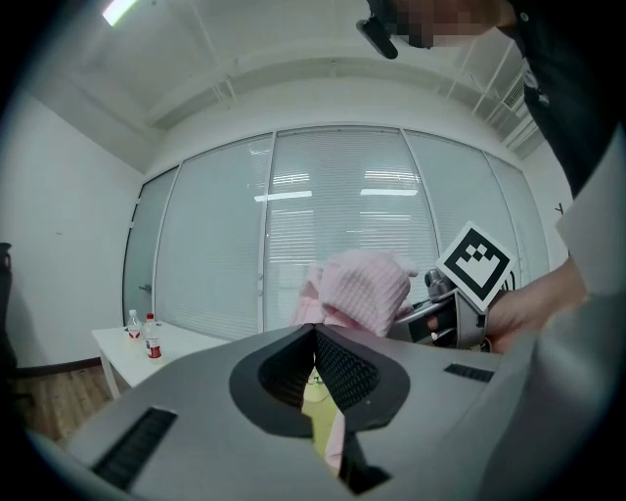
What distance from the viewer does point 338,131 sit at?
1.033 meters

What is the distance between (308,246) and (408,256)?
0.604 meters

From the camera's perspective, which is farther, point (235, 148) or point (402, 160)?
point (235, 148)

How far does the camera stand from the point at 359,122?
100.9 centimetres

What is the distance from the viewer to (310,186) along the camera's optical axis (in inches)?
37.26

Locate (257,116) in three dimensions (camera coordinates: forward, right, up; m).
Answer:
(1.160, -0.562, 1.375)

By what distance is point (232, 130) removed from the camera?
1158 millimetres

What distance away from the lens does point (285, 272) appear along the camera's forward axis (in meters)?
0.854

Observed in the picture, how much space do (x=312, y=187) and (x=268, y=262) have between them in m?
0.568

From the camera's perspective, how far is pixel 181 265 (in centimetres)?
93.6

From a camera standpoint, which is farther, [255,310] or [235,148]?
[235,148]

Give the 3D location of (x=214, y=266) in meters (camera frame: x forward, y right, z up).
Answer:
(0.903, -0.667, -0.109)

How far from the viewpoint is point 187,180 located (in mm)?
1110

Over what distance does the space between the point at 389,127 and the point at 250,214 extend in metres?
1.376

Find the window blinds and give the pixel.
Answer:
(333, 234)

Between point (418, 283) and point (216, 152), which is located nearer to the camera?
point (418, 283)

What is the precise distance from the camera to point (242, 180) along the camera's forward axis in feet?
3.337

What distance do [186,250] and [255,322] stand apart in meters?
0.795
